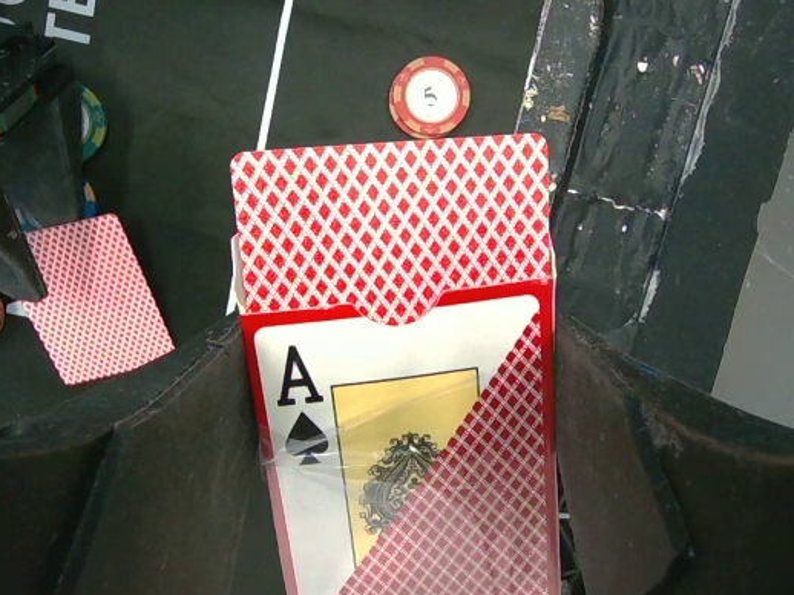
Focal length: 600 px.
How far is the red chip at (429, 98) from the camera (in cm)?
31.1
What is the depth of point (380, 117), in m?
0.320
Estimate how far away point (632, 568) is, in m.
0.087
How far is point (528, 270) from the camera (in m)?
0.128
